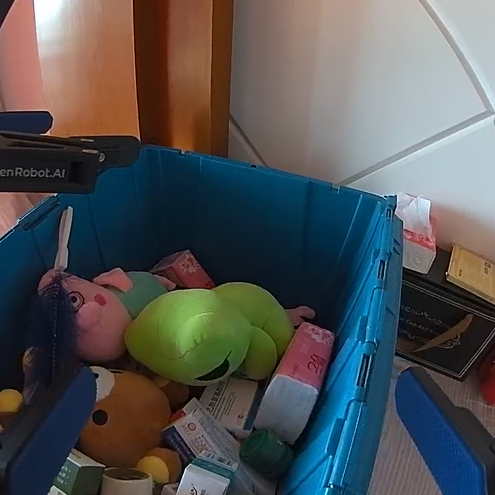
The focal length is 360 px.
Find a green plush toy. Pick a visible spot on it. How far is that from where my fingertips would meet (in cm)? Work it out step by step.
Where the fingertips would meet: at (246, 362), depth ≈ 12.9 cm
Green plush toy: at (191, 336), depth ≈ 32.1 cm
Forward = object depth - fingertip depth = 32.1 - 12.9 = 19.2 cm
Right of the fingertips ≈ -4.7 cm
Down from the fingertips ≈ 3.0 cm
Distance = √(forward² + right² + down²) = √(19.2² + (-4.7)² + 3.0²) = 20.0 cm
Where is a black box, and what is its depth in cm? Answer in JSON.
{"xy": [448, 327], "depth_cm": 51.6}
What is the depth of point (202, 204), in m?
0.557
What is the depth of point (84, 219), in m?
0.448
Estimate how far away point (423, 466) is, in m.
0.449
